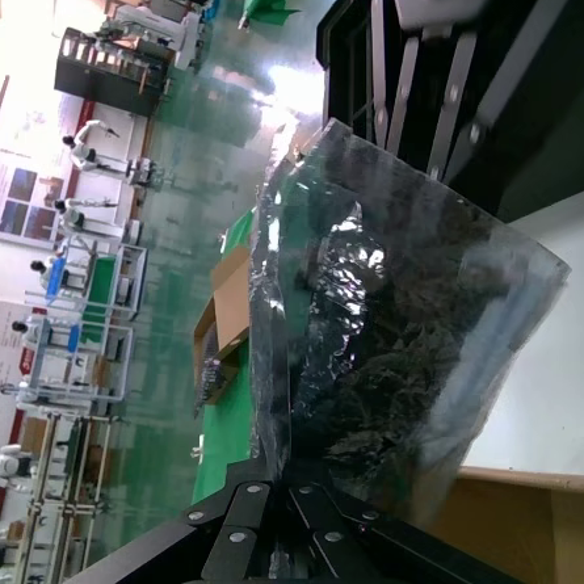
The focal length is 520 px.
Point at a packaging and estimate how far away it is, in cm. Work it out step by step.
Location: (223, 318)
Edges: (202, 399), (245, 247)
Size in the image = √((245 − 202)² + (399 − 247)²) = 158 px
Real size ≈ 39.0 cm
Depth = focal length × real size ÷ size in the image = 520 × 39.0 ÷ 158 = 128.4 cm
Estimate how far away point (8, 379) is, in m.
6.835
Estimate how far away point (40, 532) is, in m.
5.896
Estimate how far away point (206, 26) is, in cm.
632.6
